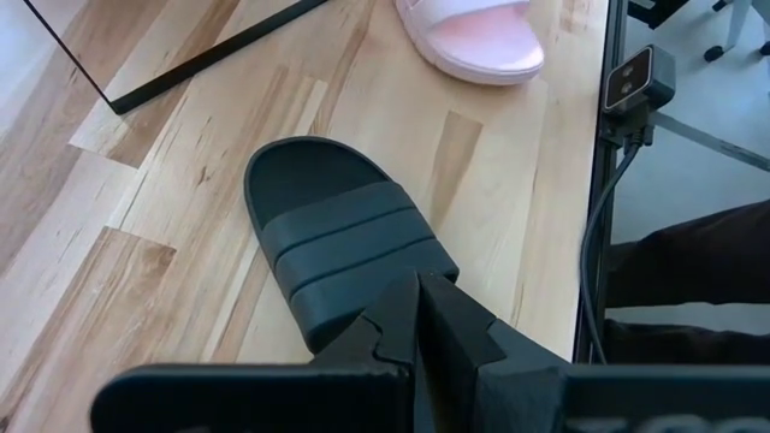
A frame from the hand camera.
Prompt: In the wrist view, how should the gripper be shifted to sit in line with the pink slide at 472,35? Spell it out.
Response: right by two inches; up by four inches

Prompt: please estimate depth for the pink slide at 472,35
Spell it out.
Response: thirteen inches

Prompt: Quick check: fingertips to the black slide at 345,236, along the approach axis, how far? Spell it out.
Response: four inches

